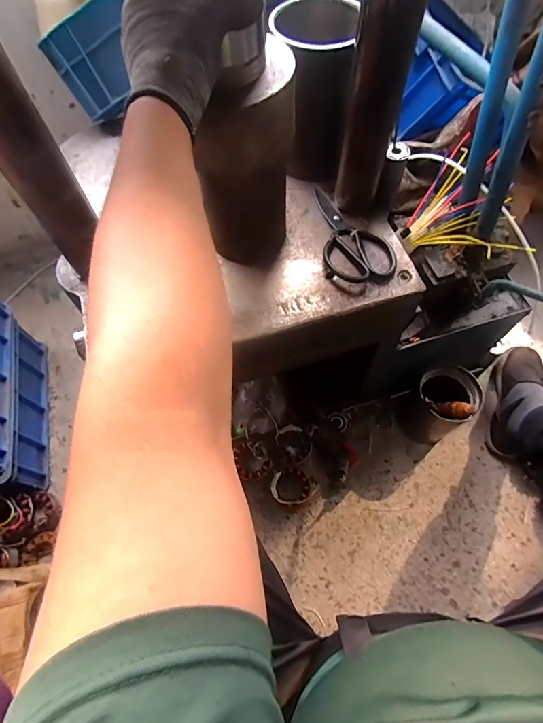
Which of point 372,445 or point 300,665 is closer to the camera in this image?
point 300,665

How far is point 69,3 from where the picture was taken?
638mm

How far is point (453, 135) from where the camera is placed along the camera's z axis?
26.02 inches

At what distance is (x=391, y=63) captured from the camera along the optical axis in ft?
1.36

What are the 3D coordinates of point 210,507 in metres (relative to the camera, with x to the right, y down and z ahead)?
(-0.027, 0.065, 0.173)

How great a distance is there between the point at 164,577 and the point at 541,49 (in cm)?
60.1

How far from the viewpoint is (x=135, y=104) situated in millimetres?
290

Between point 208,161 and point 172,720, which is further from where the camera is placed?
point 208,161

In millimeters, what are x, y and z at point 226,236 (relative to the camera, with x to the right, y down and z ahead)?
(-61, -169, 521)

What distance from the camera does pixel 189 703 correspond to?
12.9cm

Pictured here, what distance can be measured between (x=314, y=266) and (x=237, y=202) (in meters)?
0.15

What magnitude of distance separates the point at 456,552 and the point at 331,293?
23.95 inches

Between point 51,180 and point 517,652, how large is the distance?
0.62 meters

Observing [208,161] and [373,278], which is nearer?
[208,161]

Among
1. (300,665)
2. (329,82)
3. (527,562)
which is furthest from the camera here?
(527,562)

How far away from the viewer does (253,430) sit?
810 millimetres

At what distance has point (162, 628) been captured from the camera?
14.0 centimetres

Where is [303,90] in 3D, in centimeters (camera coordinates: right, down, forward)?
(4.3, -36.3, 51.6)

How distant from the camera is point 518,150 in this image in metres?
0.50

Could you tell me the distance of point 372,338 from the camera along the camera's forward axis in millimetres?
618

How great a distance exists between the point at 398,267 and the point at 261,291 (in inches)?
7.73

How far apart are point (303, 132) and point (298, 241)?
0.505 feet

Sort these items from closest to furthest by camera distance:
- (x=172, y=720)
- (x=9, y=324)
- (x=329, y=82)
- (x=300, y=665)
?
(x=172, y=720)
(x=300, y=665)
(x=329, y=82)
(x=9, y=324)
